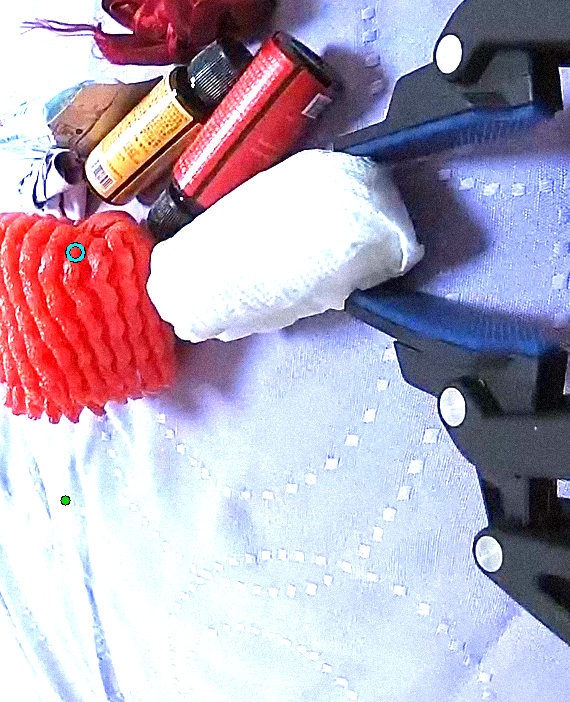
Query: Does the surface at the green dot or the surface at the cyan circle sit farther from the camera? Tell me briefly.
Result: Farther: the surface at the green dot
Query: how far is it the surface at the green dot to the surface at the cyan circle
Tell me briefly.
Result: Around 15.4 cm, point to point.
